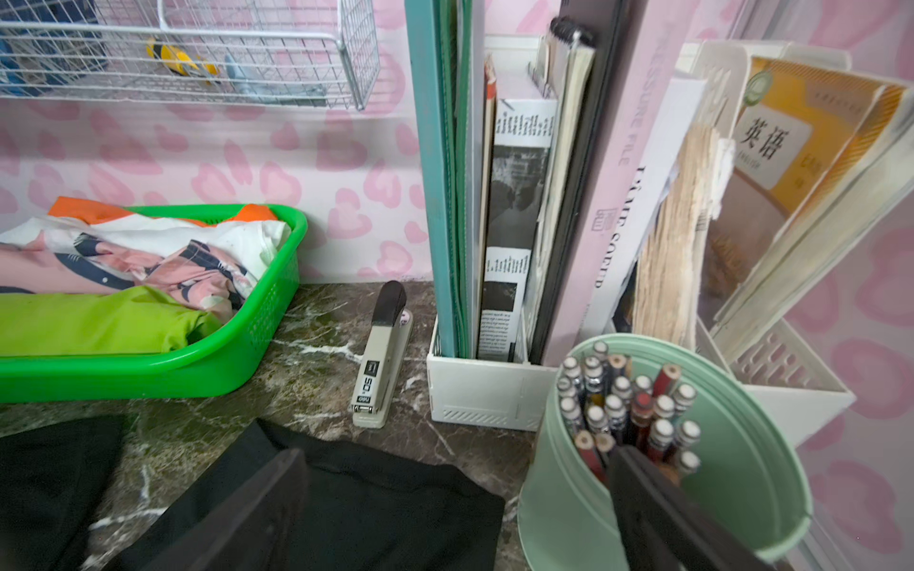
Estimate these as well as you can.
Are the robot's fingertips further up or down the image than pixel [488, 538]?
In the image, the robot's fingertips appear further up.

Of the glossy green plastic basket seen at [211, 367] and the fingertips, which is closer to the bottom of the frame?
The fingertips are closer to the bottom edge than the glossy green plastic basket seen at [211, 367].

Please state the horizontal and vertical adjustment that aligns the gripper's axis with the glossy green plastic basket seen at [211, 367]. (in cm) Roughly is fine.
It's 23cm left and 11cm down in the gripper's frame.

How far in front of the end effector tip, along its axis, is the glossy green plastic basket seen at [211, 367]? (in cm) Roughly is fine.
Roughly 17cm ahead of the tips.

